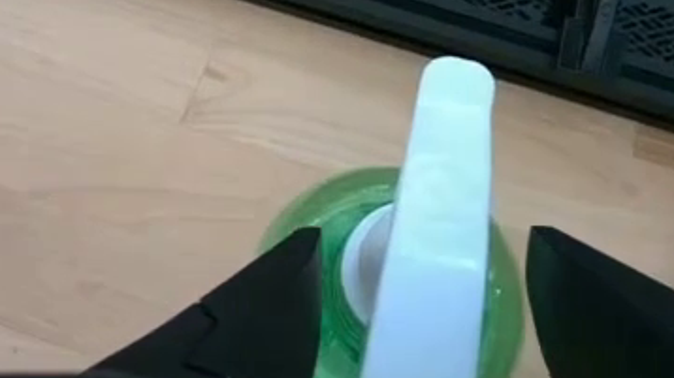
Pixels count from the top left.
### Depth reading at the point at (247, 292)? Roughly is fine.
About 3 inches.

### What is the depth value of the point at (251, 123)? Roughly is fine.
About 10 inches.

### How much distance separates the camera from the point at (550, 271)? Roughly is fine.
About 4 inches.

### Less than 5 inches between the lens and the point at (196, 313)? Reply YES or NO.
YES.

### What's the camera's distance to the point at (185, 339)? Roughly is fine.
About 3 inches.

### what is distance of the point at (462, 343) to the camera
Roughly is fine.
About 3 inches.

